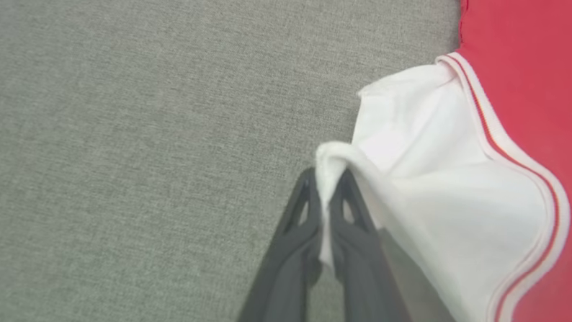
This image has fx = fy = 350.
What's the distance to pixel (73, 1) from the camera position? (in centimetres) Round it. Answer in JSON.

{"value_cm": 23}

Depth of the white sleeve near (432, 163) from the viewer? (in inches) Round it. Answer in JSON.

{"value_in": 6}

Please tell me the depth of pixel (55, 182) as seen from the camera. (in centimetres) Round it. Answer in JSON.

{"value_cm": 18}

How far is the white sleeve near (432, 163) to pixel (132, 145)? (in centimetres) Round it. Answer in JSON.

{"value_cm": 14}

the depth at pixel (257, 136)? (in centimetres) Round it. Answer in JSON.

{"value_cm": 18}

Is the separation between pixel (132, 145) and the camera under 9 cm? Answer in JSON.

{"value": false}

